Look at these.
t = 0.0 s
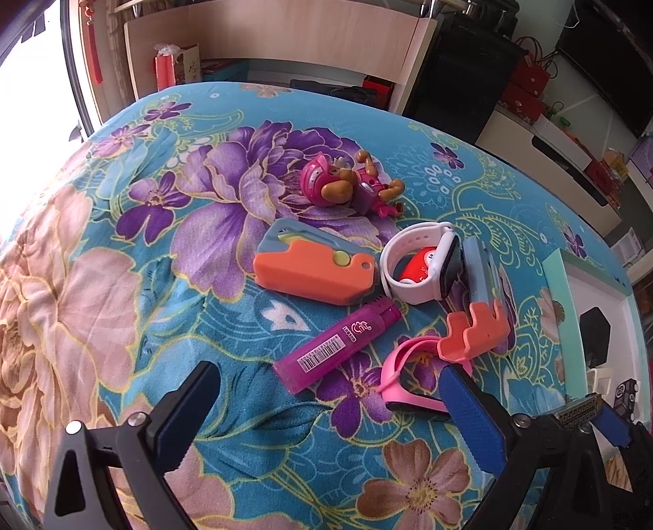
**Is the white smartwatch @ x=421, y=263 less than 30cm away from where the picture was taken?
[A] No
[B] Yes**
[B]

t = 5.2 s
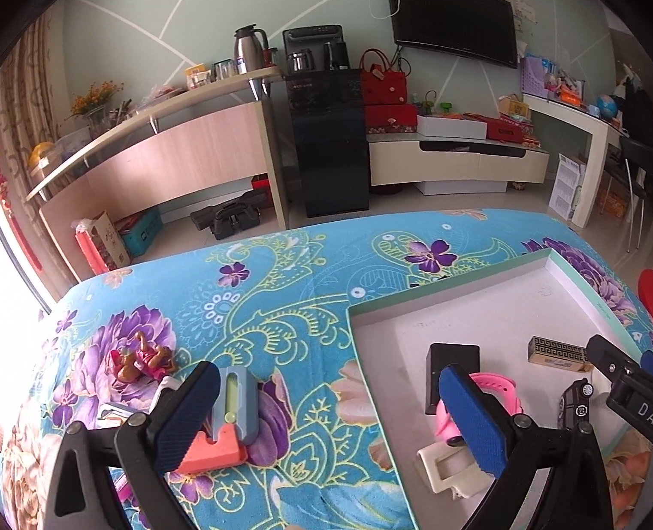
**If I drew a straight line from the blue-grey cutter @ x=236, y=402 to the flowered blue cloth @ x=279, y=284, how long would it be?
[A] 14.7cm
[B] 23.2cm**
[A]

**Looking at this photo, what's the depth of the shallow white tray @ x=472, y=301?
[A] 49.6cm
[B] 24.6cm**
[B]

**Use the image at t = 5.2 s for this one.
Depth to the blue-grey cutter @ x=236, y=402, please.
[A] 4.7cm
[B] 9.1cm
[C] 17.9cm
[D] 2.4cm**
[C]

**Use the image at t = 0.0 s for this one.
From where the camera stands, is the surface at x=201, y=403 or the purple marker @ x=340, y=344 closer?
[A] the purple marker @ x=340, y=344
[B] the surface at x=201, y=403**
[B]

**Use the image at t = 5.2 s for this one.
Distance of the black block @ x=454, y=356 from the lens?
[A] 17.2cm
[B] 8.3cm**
[A]

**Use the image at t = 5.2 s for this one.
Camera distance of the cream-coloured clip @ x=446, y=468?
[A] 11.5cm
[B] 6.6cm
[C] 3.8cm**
[A]

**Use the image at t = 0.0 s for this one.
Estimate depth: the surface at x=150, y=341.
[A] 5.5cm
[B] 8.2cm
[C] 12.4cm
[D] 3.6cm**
[C]

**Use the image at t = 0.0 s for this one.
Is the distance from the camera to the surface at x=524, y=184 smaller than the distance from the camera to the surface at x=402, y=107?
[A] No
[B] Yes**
[B]

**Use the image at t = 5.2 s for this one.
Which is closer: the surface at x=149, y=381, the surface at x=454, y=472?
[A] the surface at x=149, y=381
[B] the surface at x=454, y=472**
[B]

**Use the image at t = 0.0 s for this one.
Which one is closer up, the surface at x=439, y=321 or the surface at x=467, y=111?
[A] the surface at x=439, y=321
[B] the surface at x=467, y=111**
[A]

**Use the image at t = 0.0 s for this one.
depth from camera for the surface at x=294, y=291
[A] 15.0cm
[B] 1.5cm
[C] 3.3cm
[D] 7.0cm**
[A]

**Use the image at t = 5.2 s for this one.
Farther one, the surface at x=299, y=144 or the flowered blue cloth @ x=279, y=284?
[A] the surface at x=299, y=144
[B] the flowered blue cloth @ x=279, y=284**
[A]

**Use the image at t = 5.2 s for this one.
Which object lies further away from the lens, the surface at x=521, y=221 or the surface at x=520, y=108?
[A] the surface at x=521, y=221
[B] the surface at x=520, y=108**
[B]

